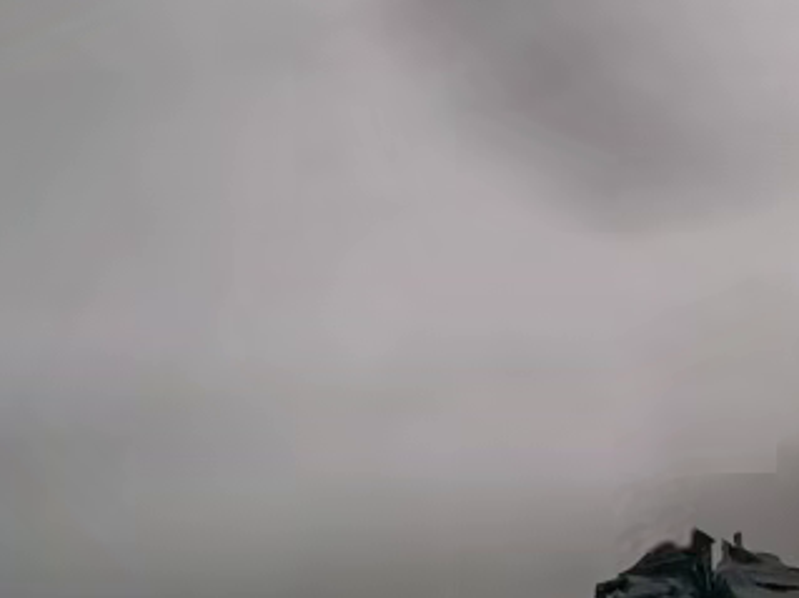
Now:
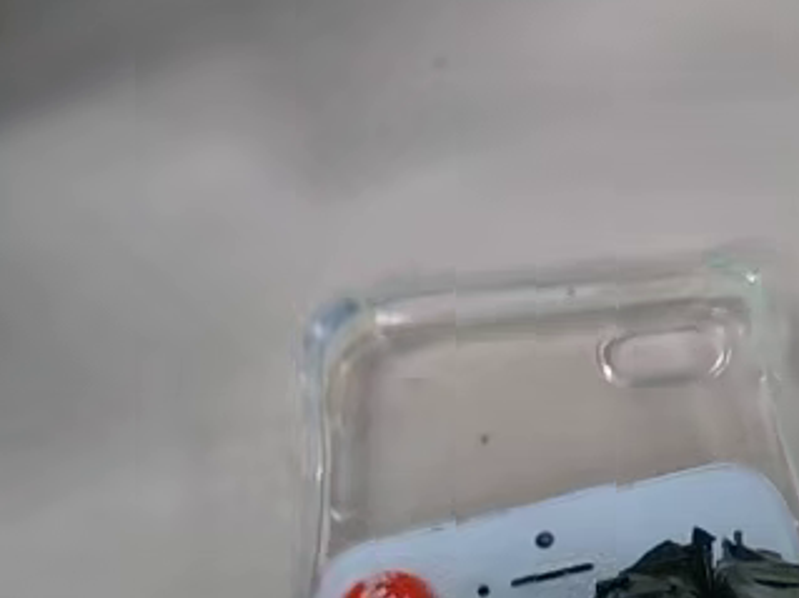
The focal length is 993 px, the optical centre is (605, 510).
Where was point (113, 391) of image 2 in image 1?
[785, 161]
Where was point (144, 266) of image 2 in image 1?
out of view
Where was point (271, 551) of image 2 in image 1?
out of view
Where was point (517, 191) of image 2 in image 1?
out of view
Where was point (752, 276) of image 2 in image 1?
out of view
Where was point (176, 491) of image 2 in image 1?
out of view
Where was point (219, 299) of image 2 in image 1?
out of view
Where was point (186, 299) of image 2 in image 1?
out of view
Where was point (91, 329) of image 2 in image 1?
[765, 106]
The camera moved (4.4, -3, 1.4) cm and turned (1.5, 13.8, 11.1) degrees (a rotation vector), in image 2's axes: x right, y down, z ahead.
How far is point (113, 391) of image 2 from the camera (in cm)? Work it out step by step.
Match in image 1: (785, 161)
Lens distortion: small
With the camera's turn undone = (785, 161) rotated by (-1.5, -13.8, -11.1) degrees = (478, 187)
Shift in x = 478 - 113 = 365 px
Pixels from centre = 478 - 605 = -127 px
Depth = (focal length * move right - pixels from centre * move ahead) / shift = (993 * 4.4 - (-127) * 1.4) / 365 = (4369.2 - (-177.8)) / 365 = 4547 / 365 = 12.5 cm
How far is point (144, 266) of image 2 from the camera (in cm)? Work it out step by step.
Match in image 1: out of view, so can't triangulate
Depth by eye ≈ 12.9 cm
